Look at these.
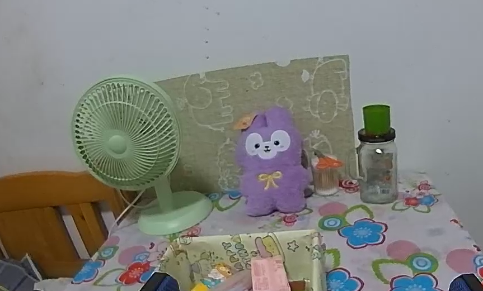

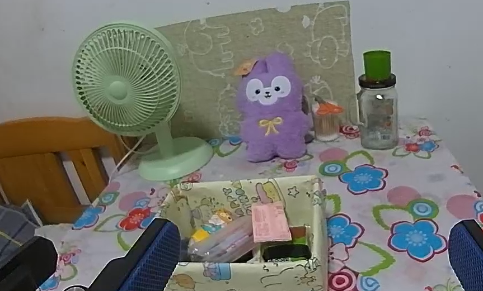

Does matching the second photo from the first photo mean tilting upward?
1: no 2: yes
1
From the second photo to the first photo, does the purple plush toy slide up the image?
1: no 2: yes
1
